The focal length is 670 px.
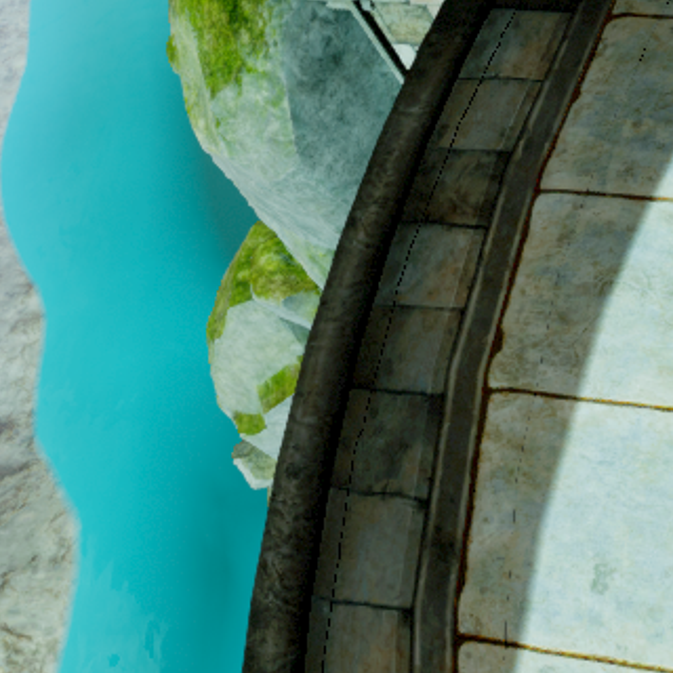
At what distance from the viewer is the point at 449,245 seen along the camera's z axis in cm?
329

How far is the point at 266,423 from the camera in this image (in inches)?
547

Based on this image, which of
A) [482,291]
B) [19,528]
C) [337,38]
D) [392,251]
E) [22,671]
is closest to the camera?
[482,291]

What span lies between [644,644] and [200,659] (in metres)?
25.6

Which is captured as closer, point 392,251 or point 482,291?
point 482,291

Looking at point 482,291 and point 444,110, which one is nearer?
point 482,291

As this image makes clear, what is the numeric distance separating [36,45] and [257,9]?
46025 millimetres

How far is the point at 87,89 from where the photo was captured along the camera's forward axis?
4110cm

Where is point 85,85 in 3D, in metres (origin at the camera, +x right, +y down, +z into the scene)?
(-15.16, -15.29, 41.33)

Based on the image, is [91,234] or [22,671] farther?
[91,234]

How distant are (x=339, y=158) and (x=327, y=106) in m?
0.50

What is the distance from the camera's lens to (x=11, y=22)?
150 ft

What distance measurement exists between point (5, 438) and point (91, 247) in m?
10.3

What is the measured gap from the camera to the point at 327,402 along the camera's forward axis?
3236 mm

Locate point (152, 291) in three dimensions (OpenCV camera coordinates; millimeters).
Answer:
(-8215, -2062, 30633)

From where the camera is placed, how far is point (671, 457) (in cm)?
244

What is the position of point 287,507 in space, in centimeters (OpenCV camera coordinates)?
(-22, 79, 315)

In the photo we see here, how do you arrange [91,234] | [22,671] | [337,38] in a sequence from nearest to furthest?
[337,38] → [22,671] → [91,234]

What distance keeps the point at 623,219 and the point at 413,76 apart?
1501mm

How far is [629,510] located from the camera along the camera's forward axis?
8.05 ft

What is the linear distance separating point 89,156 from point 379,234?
38.3 meters

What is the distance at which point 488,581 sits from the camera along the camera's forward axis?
263 cm

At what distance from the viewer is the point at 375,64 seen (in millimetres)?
5908
